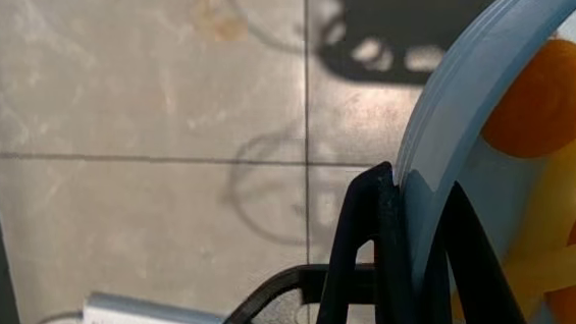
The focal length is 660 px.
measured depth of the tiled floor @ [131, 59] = 742 mm.
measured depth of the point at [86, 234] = 817 mm.
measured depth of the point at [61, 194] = 803 mm.
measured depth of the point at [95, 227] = 813 mm.
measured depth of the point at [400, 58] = 701 mm.
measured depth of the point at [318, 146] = 742 mm.
